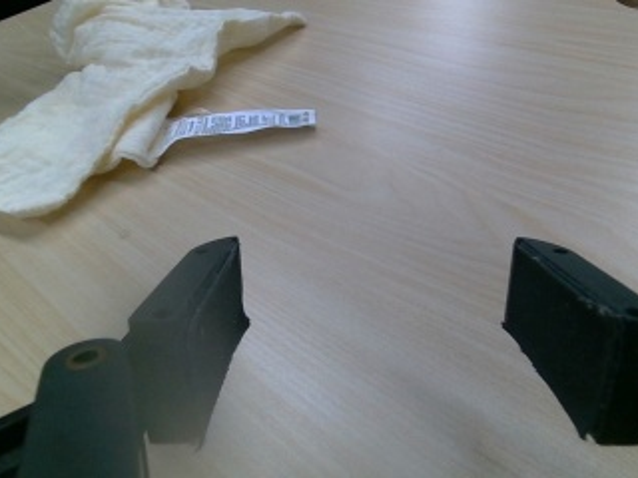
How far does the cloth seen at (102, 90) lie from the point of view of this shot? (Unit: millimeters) Maybe 261 millimeters.
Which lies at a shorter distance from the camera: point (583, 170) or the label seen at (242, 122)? The nearer one is point (583, 170).
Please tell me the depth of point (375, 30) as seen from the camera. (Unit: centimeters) The depth is 32.6 centimeters.
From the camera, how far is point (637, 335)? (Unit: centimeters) Depth: 6.5 centimeters.
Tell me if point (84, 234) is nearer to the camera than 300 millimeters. yes
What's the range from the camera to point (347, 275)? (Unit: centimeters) It's roughly 17.5 centimeters from the lens.
